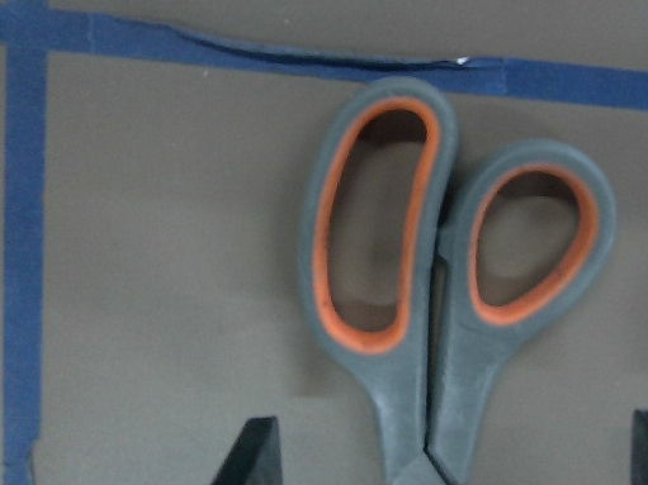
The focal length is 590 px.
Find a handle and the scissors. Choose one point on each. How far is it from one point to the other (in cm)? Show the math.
Handle: at (387, 359), depth ≈ 15.7 cm
Scissors: at (426, 428), depth ≈ 16.4 cm
Difference across the image ≈ 2.4 cm
Depth difference = 16.4 - 15.7 = 0.7 cm
Total distance = sqrt(difference across the image^2 + depth difference^2) = sqrt(2.4^2 + 0.7^2) = 2.5 cm
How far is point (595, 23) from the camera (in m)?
0.150
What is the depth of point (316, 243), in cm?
15.4
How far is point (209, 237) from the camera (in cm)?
15.3
